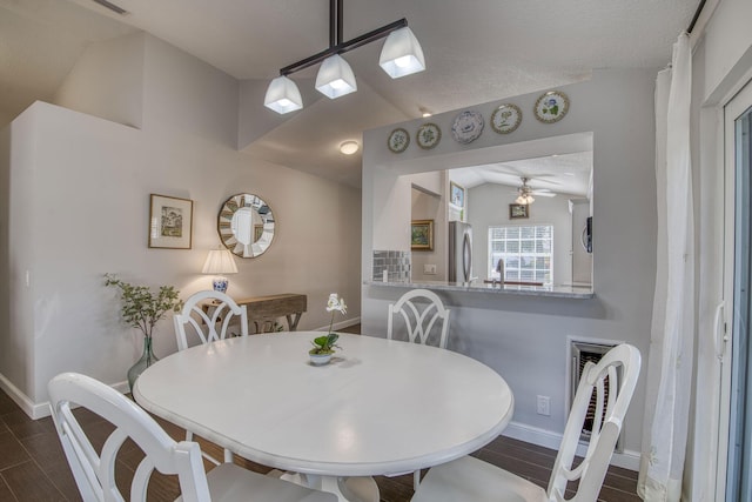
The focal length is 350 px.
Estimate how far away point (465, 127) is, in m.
2.59
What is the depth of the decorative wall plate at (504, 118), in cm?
242.8
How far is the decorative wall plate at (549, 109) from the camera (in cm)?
226.2
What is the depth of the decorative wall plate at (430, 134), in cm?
279.5
